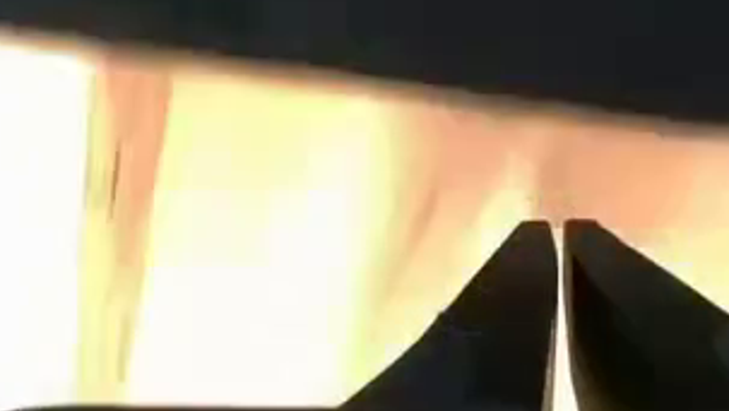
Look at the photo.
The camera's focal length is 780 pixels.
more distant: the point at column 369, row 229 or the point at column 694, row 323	point at column 369, row 229
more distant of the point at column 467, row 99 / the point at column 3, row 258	point at column 3, row 258
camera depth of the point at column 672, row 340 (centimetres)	6.9
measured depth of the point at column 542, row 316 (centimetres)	7.7
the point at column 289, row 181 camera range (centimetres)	12.3
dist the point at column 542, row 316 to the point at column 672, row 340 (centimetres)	1.3
